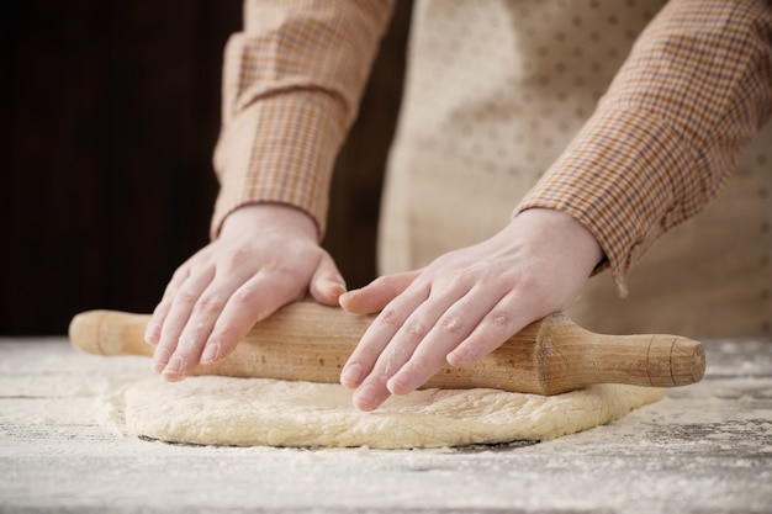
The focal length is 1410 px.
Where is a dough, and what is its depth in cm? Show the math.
Pixel: (359, 428)
Edges: (126, 413), (659, 398)
Size in the image = sqrt((659 - 126)^2 + (413 - 398)^2) = 533 px
Actual size ≈ 32.4 cm
Distance from the camera = focal length * actual size / size in the image = 1410 * 32.4 / 533 = 85.7 cm
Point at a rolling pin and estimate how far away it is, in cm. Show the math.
Pixel: (508, 365)
Edges: (69, 335), (701, 365)
Size in the image = sqrt((701 - 69)^2 + (365 - 335)^2) = 633 px
Actual size ≈ 40.4 cm
Distance from the camera = focal length * actual size / size in the image = 1410 * 40.4 / 633 = 90.0 cm
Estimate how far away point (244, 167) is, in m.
1.09
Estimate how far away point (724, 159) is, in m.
1.04
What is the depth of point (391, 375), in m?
0.86
